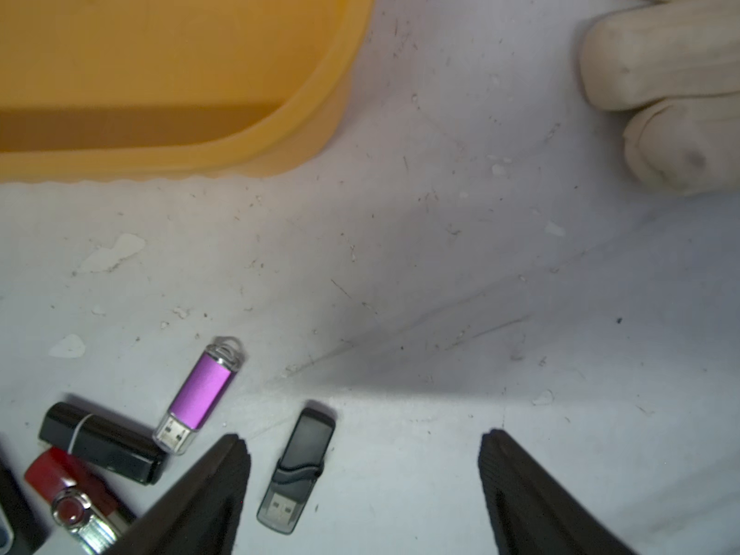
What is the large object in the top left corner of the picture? A yellow plastic container
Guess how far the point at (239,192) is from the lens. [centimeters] 14
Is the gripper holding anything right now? No, the gripper's jaws are open and empty.
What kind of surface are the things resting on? A scuffed, whitish flat surface
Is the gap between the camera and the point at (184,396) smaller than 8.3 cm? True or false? false
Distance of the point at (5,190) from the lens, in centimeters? 14
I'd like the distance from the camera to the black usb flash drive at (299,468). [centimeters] 14
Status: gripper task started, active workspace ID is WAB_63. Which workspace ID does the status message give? The active workspace ID is WAB_63.
